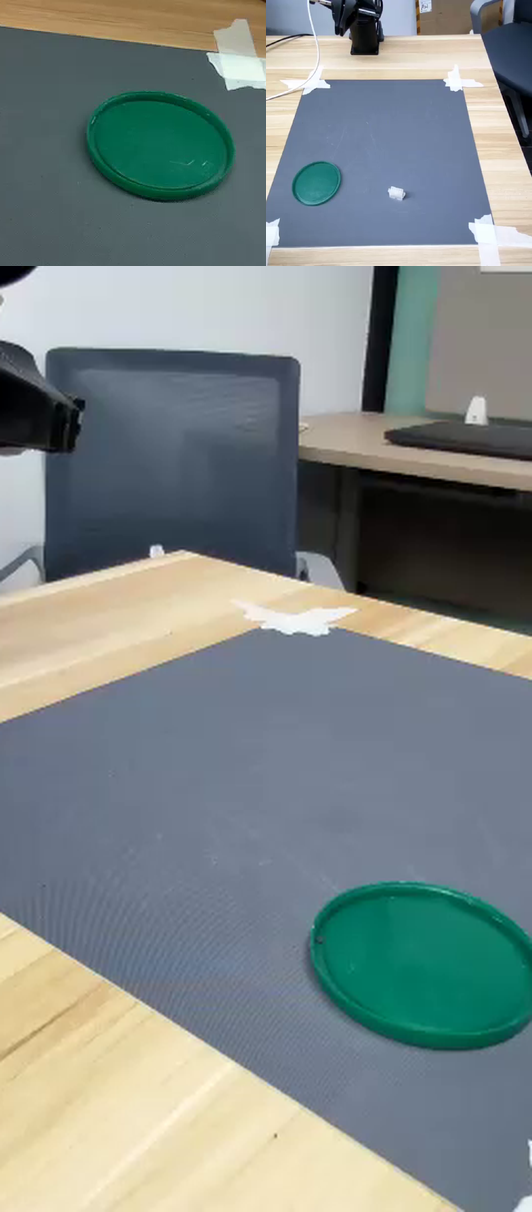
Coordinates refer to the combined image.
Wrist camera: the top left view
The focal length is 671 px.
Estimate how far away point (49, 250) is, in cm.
32.4
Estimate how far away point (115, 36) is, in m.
0.489
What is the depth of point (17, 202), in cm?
34.4
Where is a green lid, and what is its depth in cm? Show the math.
Location: (161, 144)
Opposite edges: (87, 146), (234, 146)
Size in the image = 234 − 87 = 147 px
Physical size ≈ 8.9 cm
Distance = focal length × physical size / size in the image = 671 × 8.9 / 147 = 40.6 cm
